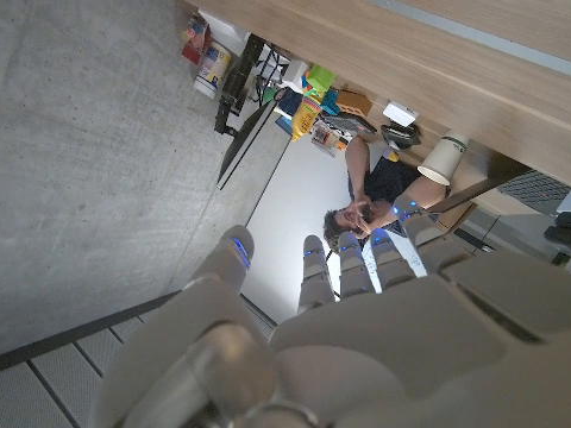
| depth reading for the spot at pixel x=353, y=155 | 1.30 m |
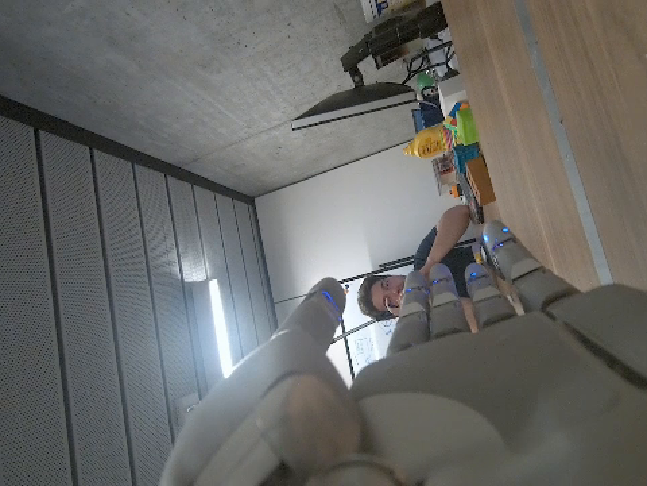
| depth reading for the spot at pixel x=282, y=185 | 2.46 m |
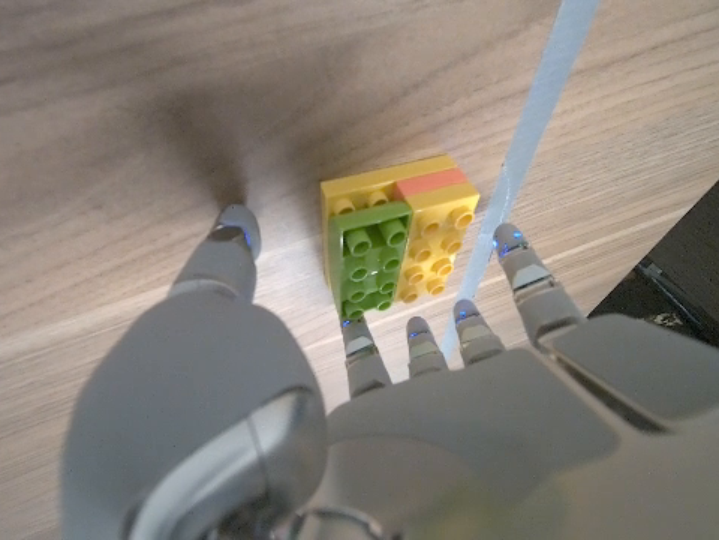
| depth reading for the spot at pixel x=418, y=104 | 0.14 m |
